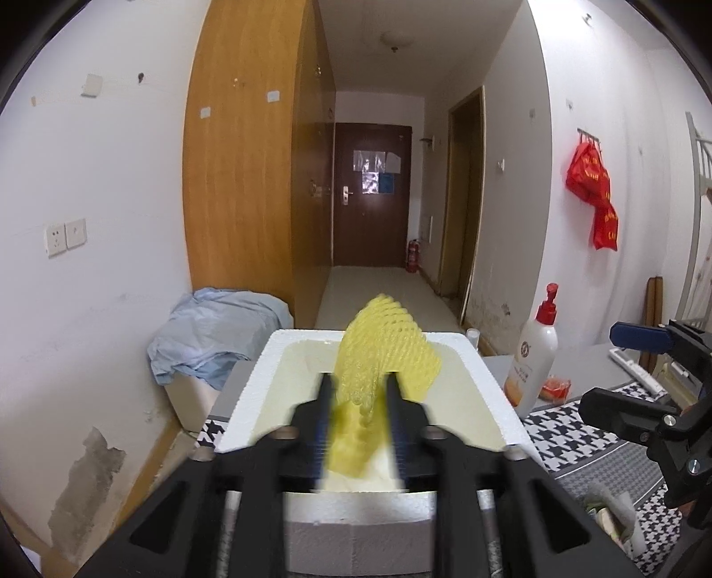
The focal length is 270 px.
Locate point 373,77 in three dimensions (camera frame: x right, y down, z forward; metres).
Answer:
(0.184, -2.778, 2.397)

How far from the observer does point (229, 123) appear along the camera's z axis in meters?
0.979

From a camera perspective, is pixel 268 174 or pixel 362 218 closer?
pixel 268 174

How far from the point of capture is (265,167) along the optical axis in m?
1.089

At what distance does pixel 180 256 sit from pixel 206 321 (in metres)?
0.402

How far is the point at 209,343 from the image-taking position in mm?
940

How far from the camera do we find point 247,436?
0.433 ft

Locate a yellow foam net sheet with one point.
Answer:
[386,351]

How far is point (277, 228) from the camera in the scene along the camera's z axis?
3.966 ft

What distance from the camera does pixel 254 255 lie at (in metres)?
1.261

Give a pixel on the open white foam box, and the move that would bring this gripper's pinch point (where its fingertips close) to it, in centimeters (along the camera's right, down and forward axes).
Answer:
[248, 401], offset (-7.0, 2.4, 2.8)

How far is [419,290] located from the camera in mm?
3039

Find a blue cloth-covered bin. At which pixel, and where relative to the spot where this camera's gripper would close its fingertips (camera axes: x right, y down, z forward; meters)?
[212,329], offset (-0.610, 0.048, 0.906)

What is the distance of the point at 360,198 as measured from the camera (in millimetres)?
3491

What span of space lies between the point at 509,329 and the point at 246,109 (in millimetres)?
1896

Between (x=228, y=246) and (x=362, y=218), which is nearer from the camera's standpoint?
(x=228, y=246)

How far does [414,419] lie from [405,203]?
3800 millimetres

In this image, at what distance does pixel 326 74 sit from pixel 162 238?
212.1cm

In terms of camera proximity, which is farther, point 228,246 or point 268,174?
point 228,246

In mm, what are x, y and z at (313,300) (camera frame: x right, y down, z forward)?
(-339, -65, 2064)
